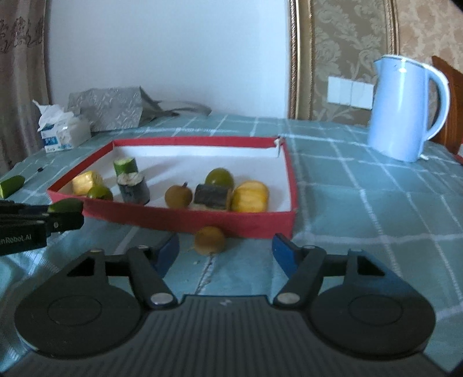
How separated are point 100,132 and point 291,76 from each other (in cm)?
62.3

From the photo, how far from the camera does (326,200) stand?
0.25m

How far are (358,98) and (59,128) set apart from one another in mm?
915

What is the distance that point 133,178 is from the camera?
244 millimetres

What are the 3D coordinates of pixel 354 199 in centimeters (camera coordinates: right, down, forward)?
(17.0, 1.9, 24.9)

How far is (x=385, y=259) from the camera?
0.16 meters

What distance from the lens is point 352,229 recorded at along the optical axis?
0.663ft

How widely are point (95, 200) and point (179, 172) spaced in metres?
0.14

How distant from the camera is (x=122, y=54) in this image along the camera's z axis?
0.72 m

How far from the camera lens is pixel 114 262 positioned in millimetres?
75

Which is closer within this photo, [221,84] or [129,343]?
[129,343]

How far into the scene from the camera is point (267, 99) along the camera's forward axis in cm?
74.2

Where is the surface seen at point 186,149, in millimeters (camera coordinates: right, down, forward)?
(-67, -60, 363)

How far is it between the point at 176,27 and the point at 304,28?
46.9 centimetres

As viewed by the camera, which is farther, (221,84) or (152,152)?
(221,84)

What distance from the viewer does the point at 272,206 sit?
240mm

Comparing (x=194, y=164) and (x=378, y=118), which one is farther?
(x=378, y=118)
